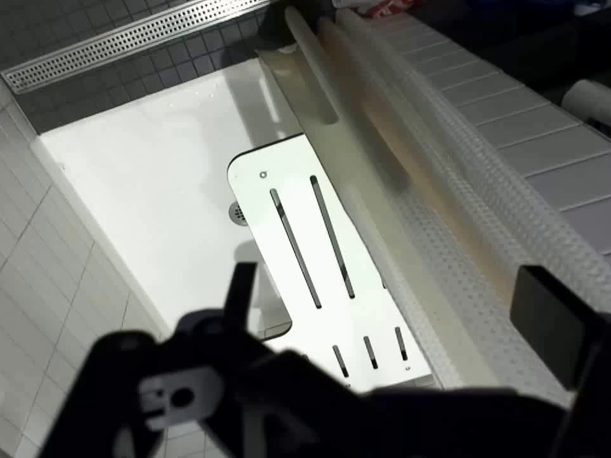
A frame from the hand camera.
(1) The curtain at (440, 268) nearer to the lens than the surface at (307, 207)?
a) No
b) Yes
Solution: b
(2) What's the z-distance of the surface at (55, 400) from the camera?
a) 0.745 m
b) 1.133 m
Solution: b
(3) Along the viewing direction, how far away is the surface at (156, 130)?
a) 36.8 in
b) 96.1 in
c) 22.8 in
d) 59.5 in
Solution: d
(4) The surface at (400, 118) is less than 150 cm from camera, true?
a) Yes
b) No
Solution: a
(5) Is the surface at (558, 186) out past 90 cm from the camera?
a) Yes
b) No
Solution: b
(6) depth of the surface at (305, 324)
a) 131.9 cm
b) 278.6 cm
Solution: a
